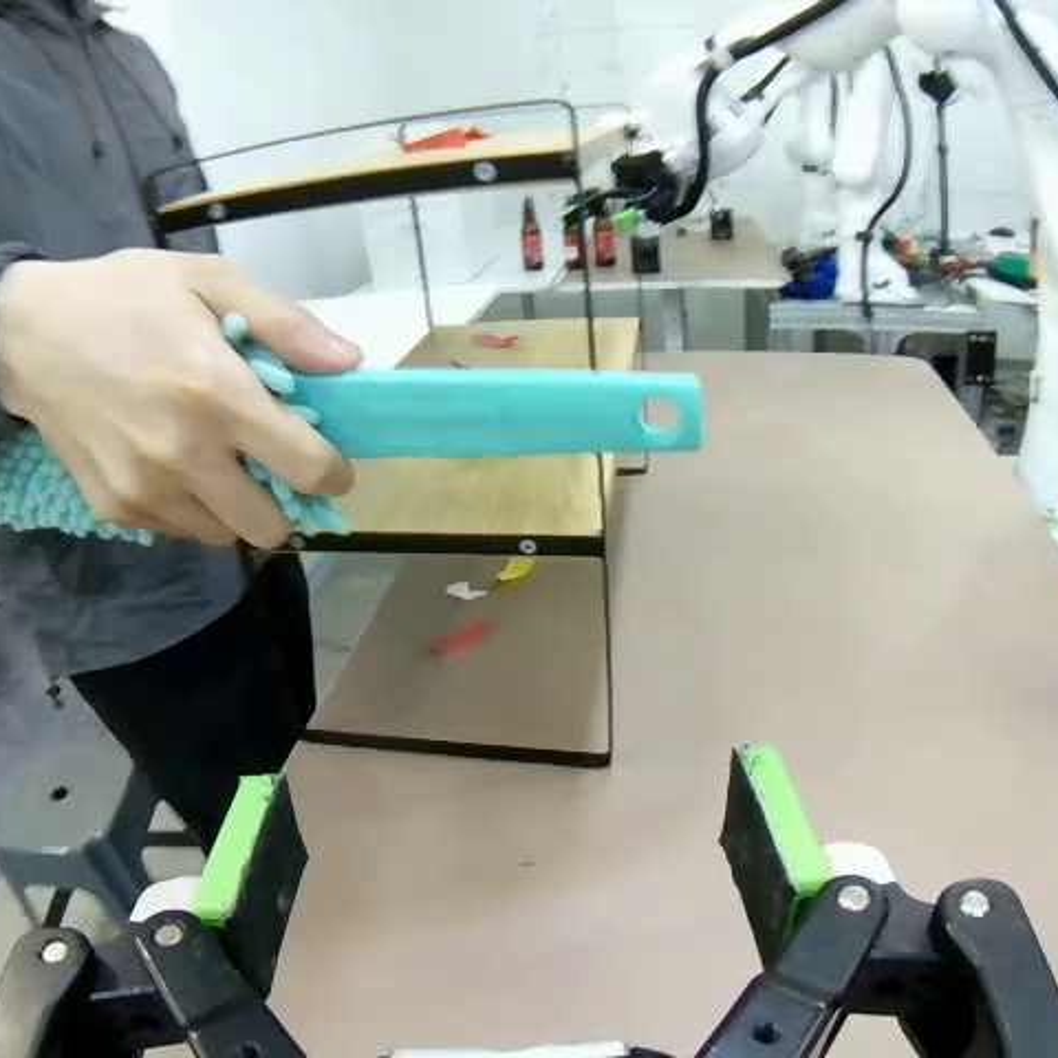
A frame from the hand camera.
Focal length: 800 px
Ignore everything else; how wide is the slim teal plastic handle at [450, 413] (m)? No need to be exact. 0.03 metres
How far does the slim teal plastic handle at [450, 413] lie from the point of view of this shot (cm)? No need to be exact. 25 centimetres
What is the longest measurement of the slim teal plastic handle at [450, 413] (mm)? 124 millimetres
